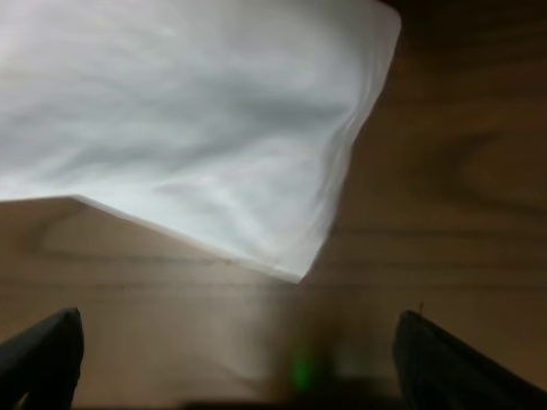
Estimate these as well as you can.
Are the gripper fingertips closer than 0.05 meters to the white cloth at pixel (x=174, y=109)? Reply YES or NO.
NO.
